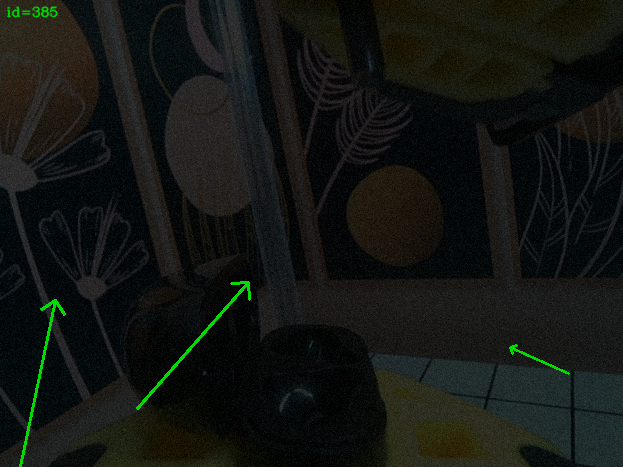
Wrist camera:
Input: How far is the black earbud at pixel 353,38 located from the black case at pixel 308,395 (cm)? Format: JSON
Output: {"result_cm": 6.3}
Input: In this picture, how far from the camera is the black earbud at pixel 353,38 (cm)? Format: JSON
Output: {"result_cm": 7.7}
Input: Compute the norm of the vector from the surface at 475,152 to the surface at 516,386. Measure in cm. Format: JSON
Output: {"result_cm": 34.7}
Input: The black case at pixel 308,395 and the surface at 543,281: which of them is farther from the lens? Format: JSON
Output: {"result": "surface at 543,281"}
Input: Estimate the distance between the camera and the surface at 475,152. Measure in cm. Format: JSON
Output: {"result_cm": 70.4}
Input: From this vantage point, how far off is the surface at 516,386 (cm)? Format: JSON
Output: {"result_cm": 63.0}
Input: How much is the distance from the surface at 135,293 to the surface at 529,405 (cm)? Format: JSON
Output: {"result_cm": 55.6}
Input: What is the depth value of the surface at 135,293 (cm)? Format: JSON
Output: {"result_cm": 65.2}
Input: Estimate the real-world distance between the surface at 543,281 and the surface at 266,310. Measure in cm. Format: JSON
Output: {"result_cm": 50.7}
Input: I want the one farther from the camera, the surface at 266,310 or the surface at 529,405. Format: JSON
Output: {"result": "surface at 266,310"}
